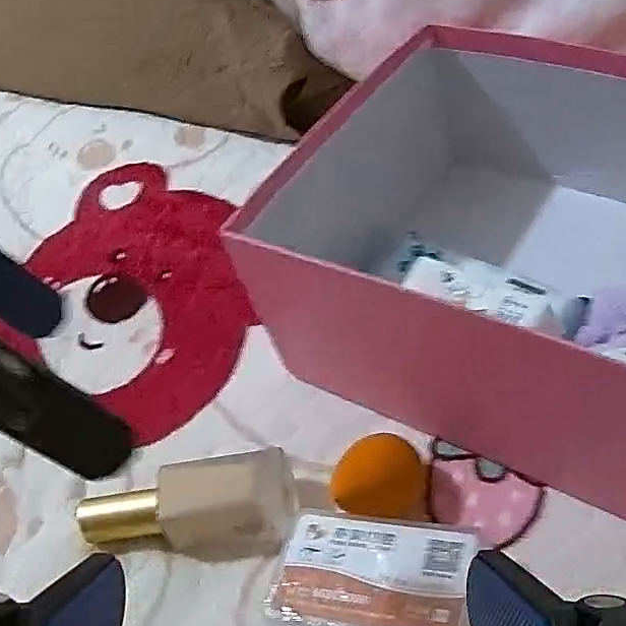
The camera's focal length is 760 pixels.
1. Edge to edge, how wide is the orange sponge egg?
44 millimeters
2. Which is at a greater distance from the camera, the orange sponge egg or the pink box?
The pink box
